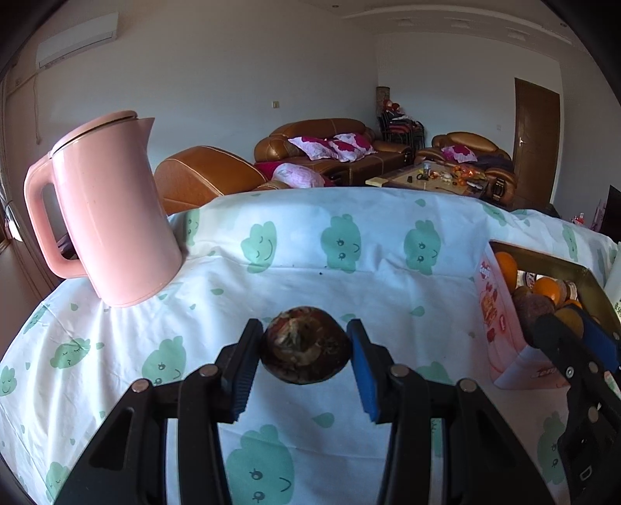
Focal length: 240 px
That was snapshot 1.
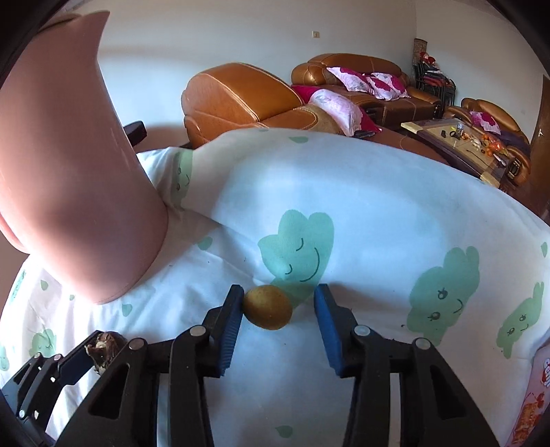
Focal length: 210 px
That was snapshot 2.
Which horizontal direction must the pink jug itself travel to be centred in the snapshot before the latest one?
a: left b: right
b
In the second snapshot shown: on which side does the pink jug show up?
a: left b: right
a
